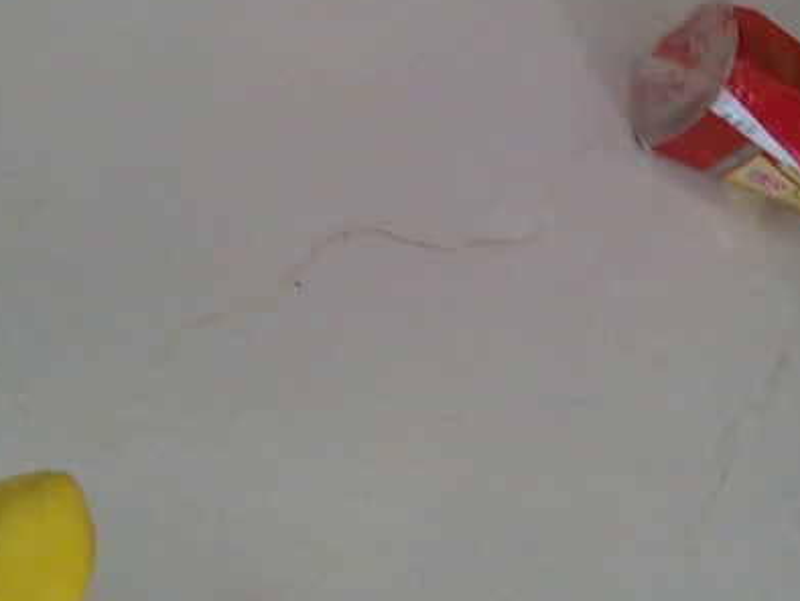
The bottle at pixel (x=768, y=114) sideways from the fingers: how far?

right by 4.1 inches

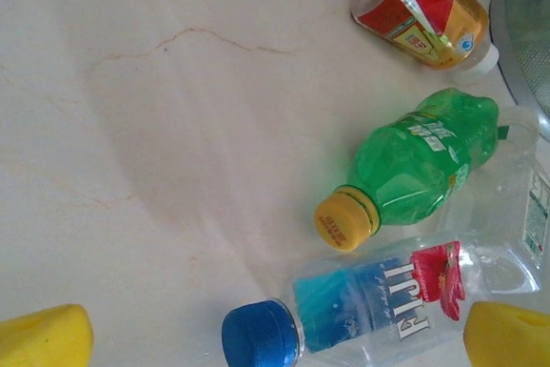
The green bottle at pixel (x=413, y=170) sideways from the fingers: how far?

right by 3.0 inches

